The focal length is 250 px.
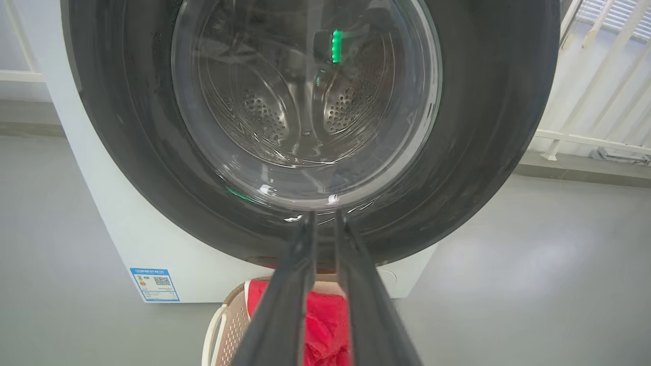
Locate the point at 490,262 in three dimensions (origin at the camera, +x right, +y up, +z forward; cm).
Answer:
(58.3, -24.0, 85.8)

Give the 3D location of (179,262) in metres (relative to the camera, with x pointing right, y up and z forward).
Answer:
(-0.272, -0.127, 0.452)

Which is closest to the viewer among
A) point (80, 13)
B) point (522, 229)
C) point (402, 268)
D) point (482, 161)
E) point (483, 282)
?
point (80, 13)

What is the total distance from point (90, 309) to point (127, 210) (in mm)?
274

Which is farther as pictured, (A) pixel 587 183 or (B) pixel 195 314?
(A) pixel 587 183

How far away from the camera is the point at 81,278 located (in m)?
0.506

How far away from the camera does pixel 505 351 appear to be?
58.9 cm

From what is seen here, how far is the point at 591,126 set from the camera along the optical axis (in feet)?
4.499

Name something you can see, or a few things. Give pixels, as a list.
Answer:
- glass (305, 102)

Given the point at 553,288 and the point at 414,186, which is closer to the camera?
the point at 414,186

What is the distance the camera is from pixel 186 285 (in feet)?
1.615

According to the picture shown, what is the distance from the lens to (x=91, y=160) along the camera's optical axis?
1.072ft

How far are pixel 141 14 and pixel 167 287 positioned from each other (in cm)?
46.7

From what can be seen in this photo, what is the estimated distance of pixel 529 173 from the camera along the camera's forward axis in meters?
1.460

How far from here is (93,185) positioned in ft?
1.147

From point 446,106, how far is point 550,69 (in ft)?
0.374

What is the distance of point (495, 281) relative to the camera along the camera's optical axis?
0.785 meters

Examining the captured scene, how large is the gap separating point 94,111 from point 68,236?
52.8 cm
